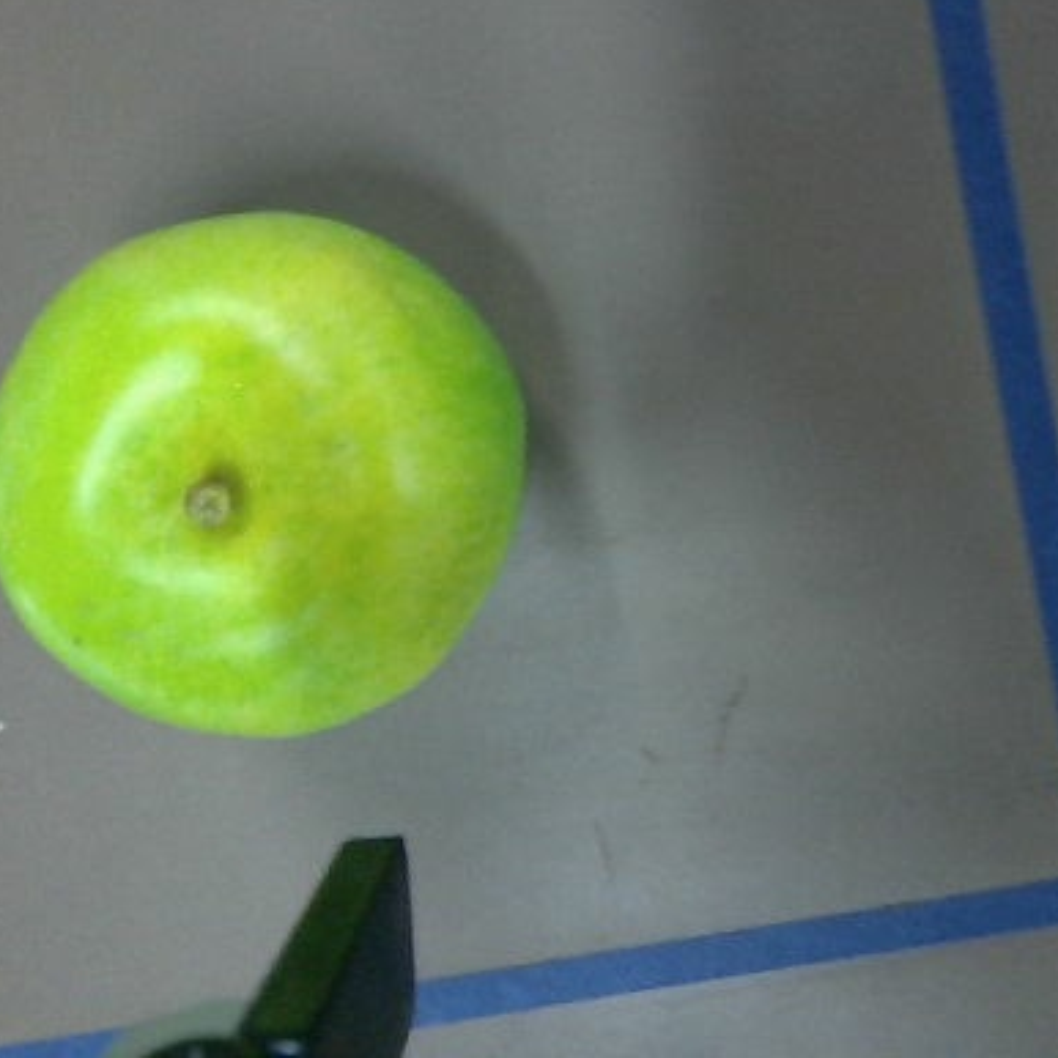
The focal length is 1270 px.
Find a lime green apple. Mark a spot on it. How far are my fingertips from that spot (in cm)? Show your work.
Where the fingertips would meet: pixel (788, 861), depth ≈ 16.0 cm
Lime green apple: pixel (253, 475), depth ≈ 18.9 cm
Forward = object depth - fingertip depth = 18.9 - 16.0 = 2.9 cm
Right of the fingertips ≈ -7.7 cm
Down from the fingertips ≈ -4.7 cm
Distance = √(forward² + right² + down²) = √(2.9² + (-7.7)² + (-4.7)²) = 9.5 cm
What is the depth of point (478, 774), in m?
0.246
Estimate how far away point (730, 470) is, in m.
0.239
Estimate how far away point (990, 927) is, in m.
0.251
